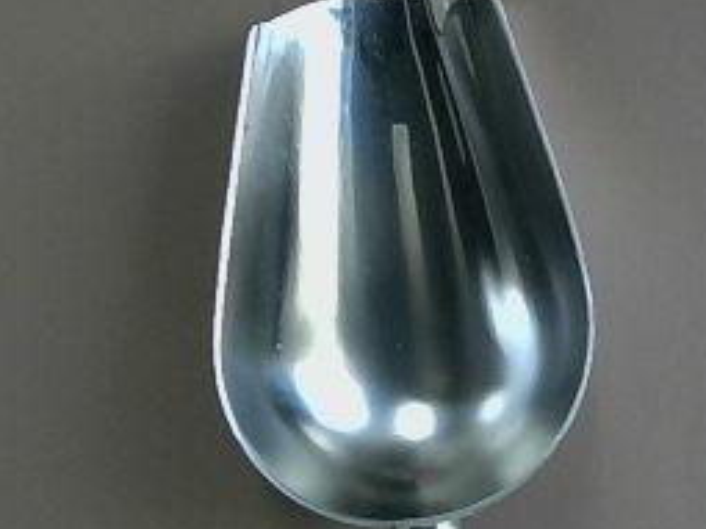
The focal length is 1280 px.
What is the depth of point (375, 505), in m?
0.311
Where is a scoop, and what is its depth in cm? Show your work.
Location: (405, 300)
Endpoints: (231, 422), (551, 449)
Size in the image = √((551 - 231)² + (449 - 422)²) = 321 px
Real size ≈ 7.9 cm
Distance from the camera = focal length · real size / size in the image = 1280 · 7.9 / 321 = 31.5 cm
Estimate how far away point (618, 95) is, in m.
0.351
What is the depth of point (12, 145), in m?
0.375
